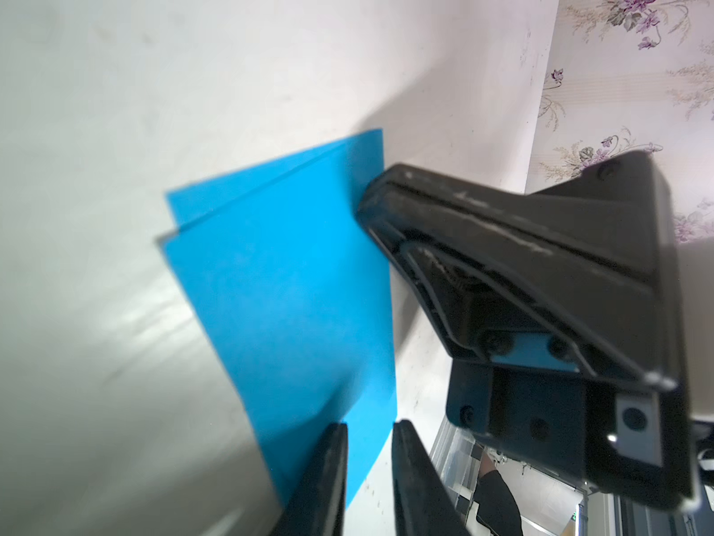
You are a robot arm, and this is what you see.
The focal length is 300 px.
[request] At what distance from the camera does pixel [338, 446] appear? I need it in centimetres.
[reply] 8
[request] What's the depth of pixel [249, 105] in this frame? I need it in centimetres.
[reply] 5
[request] distance from camera to pixel [395, 472]? I need it in centimetres.
[reply] 8
[request] Which lies at a shorter distance from the camera: pixel [319, 433] or pixel [587, 38]?
[reply] pixel [319, 433]
[request] What is the depth value of pixel [599, 109]? I need it in centimetres.
[reply] 54
[request] So how far away from us is pixel [268, 393] in this picture? I need it in centimetres.
[reply] 7
